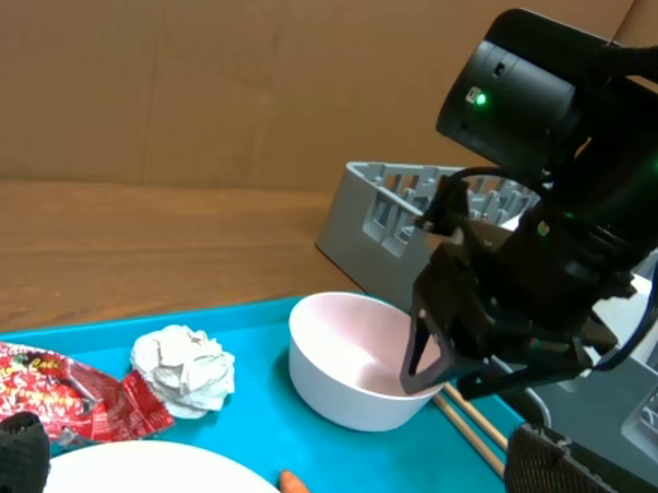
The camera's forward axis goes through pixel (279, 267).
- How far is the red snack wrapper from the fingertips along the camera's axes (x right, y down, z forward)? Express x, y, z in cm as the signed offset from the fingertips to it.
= (-15.7, 3.1, 18.3)
